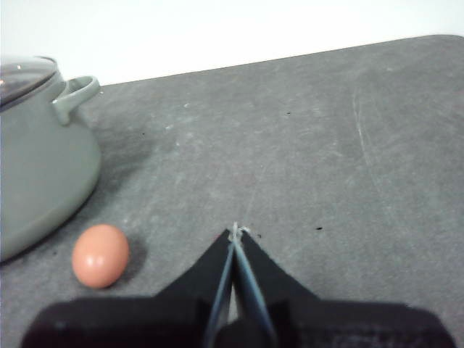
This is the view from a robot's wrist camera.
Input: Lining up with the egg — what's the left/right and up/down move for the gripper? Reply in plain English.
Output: Shift 10.6 centimeters left and 7.9 centimeters down.
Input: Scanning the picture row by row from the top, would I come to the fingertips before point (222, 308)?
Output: Yes.
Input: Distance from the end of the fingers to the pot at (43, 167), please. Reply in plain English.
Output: Close to 24.2 centimeters.
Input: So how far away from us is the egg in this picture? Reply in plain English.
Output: Roughly 25.4 centimeters.
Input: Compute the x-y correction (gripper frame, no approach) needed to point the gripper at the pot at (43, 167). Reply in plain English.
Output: The gripper should go 17.5 centimeters left and 3.0 centimeters down.
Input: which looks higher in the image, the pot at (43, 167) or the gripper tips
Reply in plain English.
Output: The pot at (43, 167) is higher in the image.
